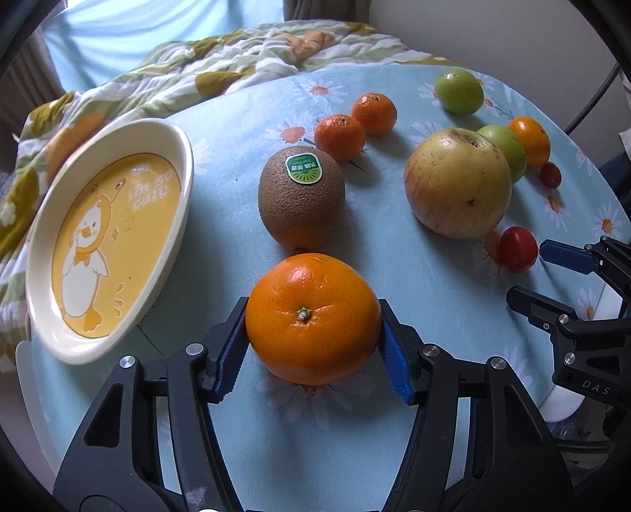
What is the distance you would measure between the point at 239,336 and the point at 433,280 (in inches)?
4.48

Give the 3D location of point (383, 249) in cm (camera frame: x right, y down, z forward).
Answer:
(4.3, 0.5, 14.4)

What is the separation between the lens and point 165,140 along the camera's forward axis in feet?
0.502

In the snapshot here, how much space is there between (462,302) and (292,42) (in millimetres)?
822

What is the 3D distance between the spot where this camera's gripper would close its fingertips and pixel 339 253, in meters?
0.034

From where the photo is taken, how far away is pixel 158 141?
15.8 centimetres

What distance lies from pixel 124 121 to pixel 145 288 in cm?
61.6

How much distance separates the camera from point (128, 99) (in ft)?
1.660

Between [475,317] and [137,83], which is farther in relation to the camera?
[137,83]

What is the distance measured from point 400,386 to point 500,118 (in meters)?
0.343

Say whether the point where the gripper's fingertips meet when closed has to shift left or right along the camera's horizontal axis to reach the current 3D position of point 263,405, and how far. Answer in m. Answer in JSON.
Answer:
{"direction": "left", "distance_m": 0.027}

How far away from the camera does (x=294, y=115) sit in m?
0.198

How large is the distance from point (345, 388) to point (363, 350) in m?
0.045

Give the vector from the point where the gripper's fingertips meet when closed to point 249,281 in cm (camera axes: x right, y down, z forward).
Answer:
(-3.7, -1.1, 0.5)

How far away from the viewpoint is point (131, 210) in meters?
0.148

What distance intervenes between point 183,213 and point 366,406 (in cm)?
14.1

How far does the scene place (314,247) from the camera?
0.435 ft

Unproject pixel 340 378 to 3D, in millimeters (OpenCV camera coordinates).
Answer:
(11, 57, 89)

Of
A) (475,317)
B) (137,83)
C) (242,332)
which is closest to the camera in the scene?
(242,332)

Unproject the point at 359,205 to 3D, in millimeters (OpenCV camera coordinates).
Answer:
(30, -23, 157)

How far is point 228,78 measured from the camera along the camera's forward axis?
49.2 centimetres

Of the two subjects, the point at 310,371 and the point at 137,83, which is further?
the point at 137,83

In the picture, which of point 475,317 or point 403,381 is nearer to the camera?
point 403,381

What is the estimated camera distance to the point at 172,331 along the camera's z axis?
12.1cm

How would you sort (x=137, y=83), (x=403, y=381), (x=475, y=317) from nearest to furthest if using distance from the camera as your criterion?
(x=403, y=381) < (x=475, y=317) < (x=137, y=83)

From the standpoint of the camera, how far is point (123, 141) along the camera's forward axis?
6.27 inches

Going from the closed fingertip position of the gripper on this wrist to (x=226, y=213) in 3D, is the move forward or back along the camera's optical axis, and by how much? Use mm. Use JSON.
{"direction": "forward", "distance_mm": 24}
